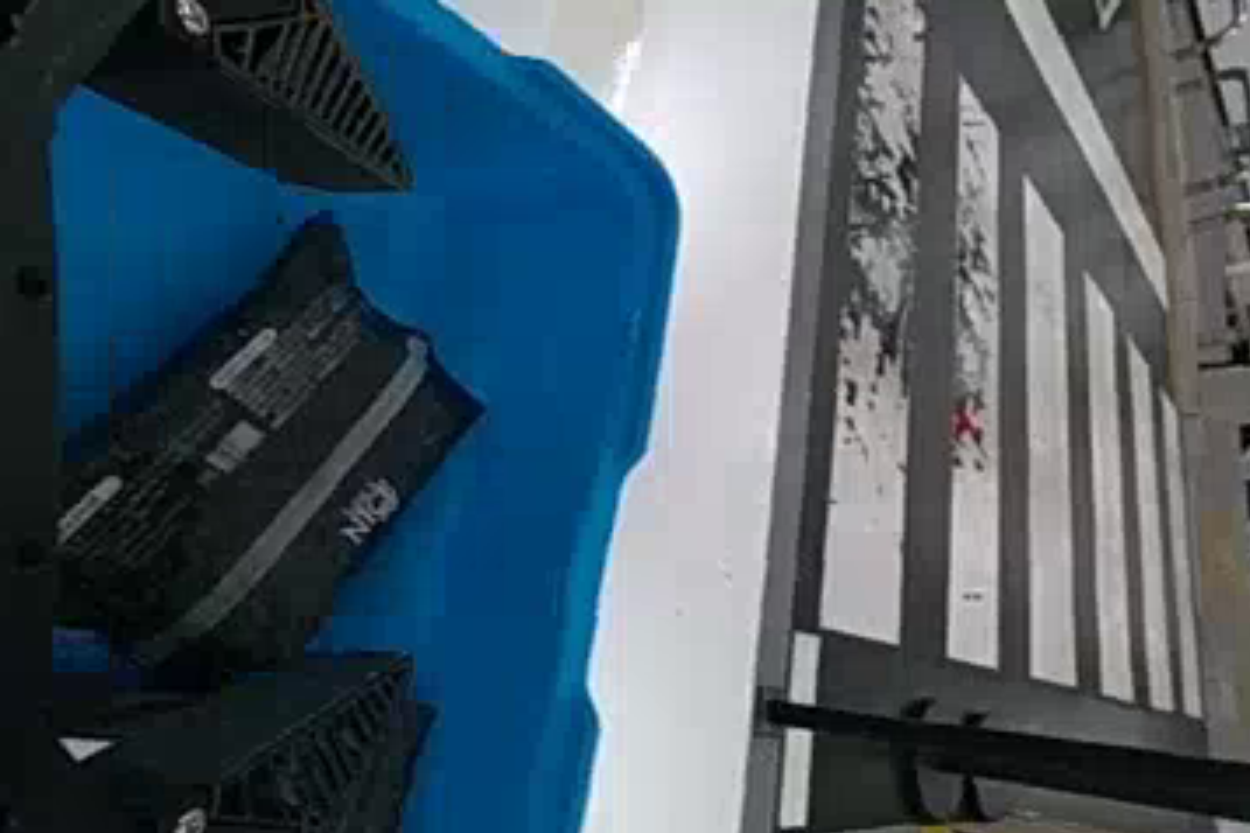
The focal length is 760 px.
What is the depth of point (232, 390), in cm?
21.7
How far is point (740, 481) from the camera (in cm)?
43.2
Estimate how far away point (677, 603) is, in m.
0.383
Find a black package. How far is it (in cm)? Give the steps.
Pixel: (281, 463)
Edge pixels: (106, 628), (408, 326)
Apparent size = √((408 − 106)² + (628 − 326)²) = 427 px
Actual size ≈ 12.1 cm
Depth = focal length × actual size ÷ apparent size = 760 × 12.1 ÷ 427 = 21.5 cm
